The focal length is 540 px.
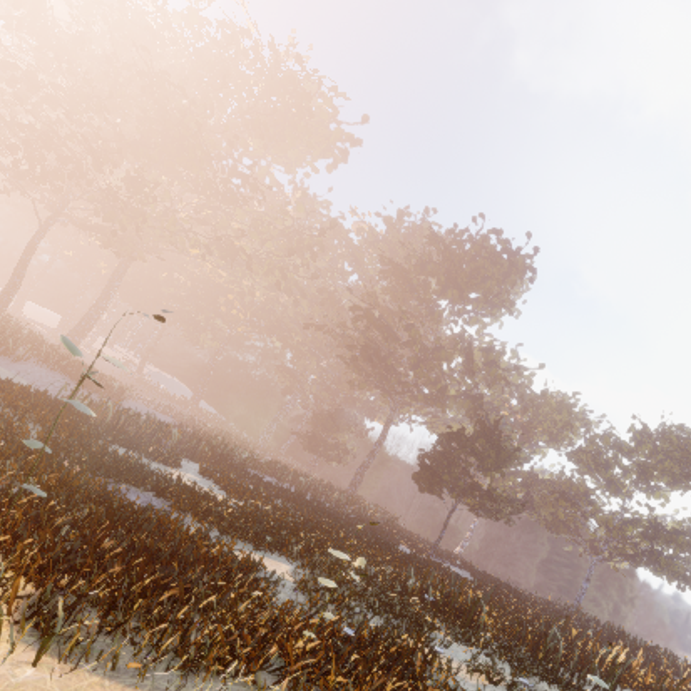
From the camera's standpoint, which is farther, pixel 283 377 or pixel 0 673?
pixel 283 377

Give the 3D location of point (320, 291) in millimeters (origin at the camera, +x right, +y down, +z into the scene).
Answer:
(-2202, -5183, 57340)

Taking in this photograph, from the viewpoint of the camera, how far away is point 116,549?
6247 millimetres

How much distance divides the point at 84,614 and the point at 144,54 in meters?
47.4

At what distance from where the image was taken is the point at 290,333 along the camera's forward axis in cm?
7275

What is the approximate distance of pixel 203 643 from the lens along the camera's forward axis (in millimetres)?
4861

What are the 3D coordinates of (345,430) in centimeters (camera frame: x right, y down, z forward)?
(25, 862, 5248)

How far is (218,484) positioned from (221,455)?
10.00m

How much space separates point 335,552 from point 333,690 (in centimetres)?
144

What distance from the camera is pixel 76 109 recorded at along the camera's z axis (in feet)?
125

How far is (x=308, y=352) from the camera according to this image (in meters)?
68.2

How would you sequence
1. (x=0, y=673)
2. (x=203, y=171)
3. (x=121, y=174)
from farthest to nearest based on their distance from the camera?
(x=121, y=174), (x=203, y=171), (x=0, y=673)

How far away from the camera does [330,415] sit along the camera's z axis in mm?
51260

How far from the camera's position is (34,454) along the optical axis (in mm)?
9429

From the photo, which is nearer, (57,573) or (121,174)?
(57,573)

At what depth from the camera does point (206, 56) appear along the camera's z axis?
50984mm

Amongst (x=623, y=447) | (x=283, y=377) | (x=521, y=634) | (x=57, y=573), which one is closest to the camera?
(x=57, y=573)

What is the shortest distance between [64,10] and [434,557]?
74.2 metres

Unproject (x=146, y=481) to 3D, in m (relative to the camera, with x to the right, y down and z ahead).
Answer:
(-4.31, 3.06, 12.16)

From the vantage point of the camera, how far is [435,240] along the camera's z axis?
4596 centimetres

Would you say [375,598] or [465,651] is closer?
[465,651]

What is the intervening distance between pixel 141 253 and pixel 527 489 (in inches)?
1589

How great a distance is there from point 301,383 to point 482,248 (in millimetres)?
28772
